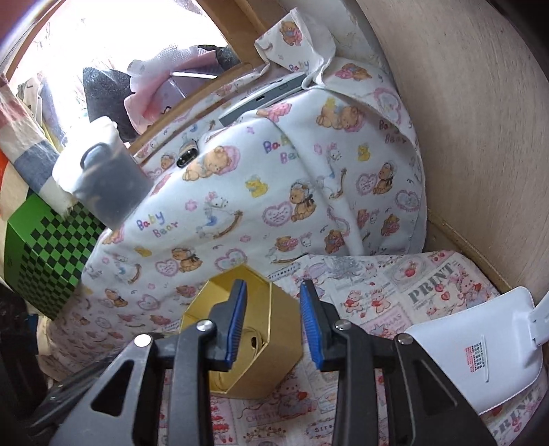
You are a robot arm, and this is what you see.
Query: From the camera, how far is pixel [199, 393]? Write numbers in words.
Result: four centimetres
Query: Which of pixel [219, 299] or pixel [229, 197] is the shorter distance from the camera?
Result: pixel [229, 197]
Query: Give me the range from the camera to pixel [363, 335]. Write numbers in words.
Result: seven centimetres
